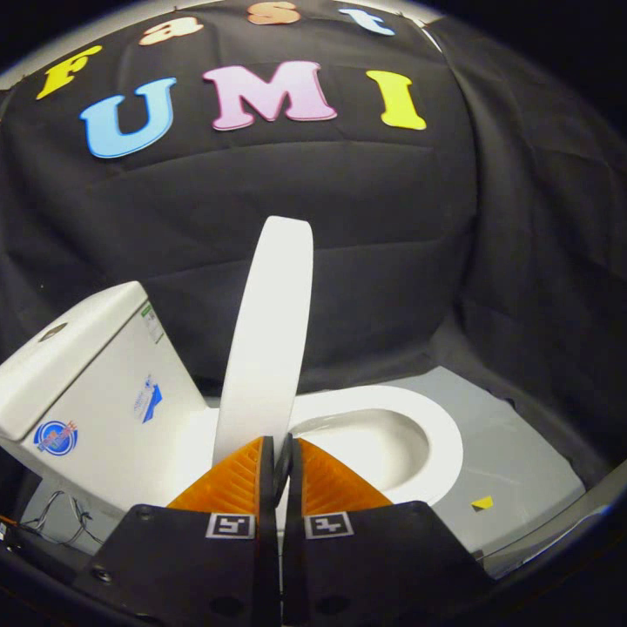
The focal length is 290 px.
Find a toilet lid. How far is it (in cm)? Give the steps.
Position in the image: (267, 347)
Endpoints: (232, 338), (303, 351)
Span in pixels = √((303 − 232)² + (351 − 338)²) = 72 px
Real span ≈ 3.6 cm
Depth = focal length × real span ÷ span in pixels = 290 × 3.6 ÷ 72 = 14.5 cm
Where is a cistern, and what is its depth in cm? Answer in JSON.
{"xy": [85, 391], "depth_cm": 24.9}
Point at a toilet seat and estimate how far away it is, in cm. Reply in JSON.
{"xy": [427, 427], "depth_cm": 39.7}
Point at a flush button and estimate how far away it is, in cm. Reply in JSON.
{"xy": [52, 332], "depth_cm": 28.1}
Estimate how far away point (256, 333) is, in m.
0.142
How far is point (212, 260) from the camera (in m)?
0.771
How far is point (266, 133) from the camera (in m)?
0.611
